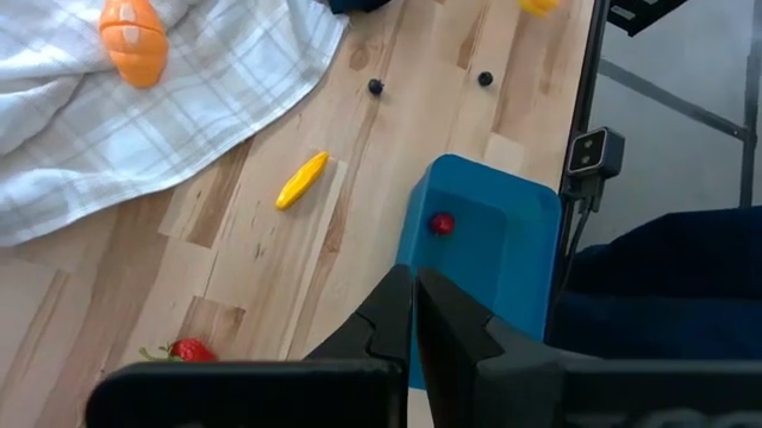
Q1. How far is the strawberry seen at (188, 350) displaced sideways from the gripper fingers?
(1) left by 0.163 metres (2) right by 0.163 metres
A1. (1)

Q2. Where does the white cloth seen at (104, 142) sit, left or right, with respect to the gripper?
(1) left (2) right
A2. (1)

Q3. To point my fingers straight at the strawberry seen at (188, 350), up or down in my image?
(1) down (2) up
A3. (1)

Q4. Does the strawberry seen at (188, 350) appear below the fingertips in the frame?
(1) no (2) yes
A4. (2)

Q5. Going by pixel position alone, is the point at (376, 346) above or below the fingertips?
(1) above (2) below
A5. (2)

